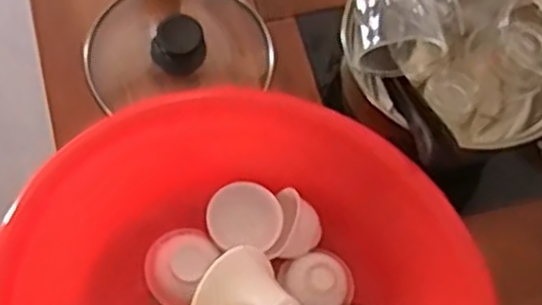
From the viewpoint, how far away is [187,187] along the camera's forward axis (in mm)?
538

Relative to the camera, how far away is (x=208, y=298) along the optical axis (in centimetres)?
34.9

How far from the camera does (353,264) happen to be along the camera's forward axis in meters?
0.548

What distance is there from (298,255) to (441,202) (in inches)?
3.97

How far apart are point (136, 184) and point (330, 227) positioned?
14.6cm

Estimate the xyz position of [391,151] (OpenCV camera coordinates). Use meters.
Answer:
(0.079, 0.000, 0.523)

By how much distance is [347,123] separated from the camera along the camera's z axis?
524 mm

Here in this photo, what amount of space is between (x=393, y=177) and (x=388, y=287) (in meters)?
0.077

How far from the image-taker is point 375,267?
1.773 feet

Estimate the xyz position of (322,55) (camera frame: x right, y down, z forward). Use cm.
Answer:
(4.1, -8.1, 64.5)

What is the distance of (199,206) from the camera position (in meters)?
0.545

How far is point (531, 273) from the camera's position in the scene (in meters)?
0.580

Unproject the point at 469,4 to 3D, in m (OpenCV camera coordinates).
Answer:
(0.142, -0.108, 0.584)

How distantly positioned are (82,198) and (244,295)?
179 millimetres

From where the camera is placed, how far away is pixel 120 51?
0.654m

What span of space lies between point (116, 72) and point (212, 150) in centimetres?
17.4

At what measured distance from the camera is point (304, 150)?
53.8 centimetres
